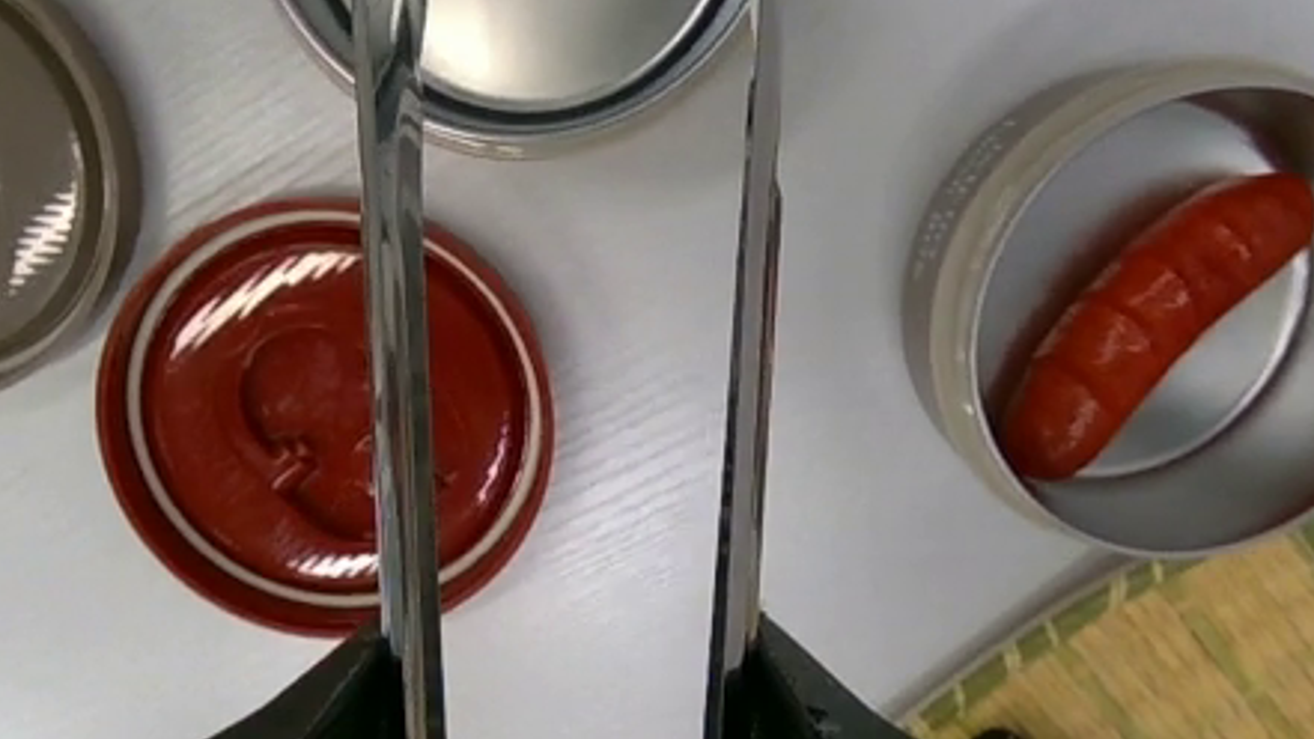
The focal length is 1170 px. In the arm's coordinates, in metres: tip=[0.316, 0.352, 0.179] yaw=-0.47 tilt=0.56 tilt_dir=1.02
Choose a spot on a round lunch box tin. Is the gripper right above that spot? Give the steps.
Round lunch box tin: pixel (1288, 397)
Going straight down, the gripper lands at: (543, 352)
Error right in the image ≈ 0.195 m
Error up in the image ≈ -0.009 m
Image right, in the arm's axes = (cos(yaw), sin(yaw)) = (cos(-0.47), sin(-0.47)) = (0.892, -0.453)
Image up, in the arm's axes = (-sin(yaw), cos(yaw)) = (0.453, 0.892)
Move = error right · image right + error up · image up = 0.195 · (0.892, -0.453) + (-0.009) · (0.453, 0.892) = (0.170, -0.096) m
Target = tip + move = (0.316, 0.352) + (0.170, -0.096) = (0.486, 0.256) m
Length of the move = √(0.170² + (-0.096)²) = 0.195 m
Lined up (within 0.02 m)? 0.195 ≥ 0.02, so no
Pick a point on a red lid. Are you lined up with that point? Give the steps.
Red lid: pixel (233, 370)
Going straight down, the gripper lands at: (543, 352)
Error right in the image ≈ -0.080 m
Error up in the image ≈ -0.006 m
Image right, in the arm's axes = (cos(yaw), sin(yaw)) = (cos(-0.47), sin(-0.47)) = (0.892, -0.453)
Image up, in the arm's axes = (-sin(yaw), cos(yaw)) = (0.453, 0.892)
Move = error right · image right + error up · image up = -0.080 · (0.892, -0.453) + (-0.006) · (0.453, 0.892) = (-0.074, 0.031) m
Target = tip + move = (0.316, 0.352) + (-0.074, 0.031) = (0.242, 0.383) m
Length of the move = √((-0.074)² + 0.031²) = 0.080 m
Lined up (within 0.02 m)? 0.080 ≥ 0.02, so no
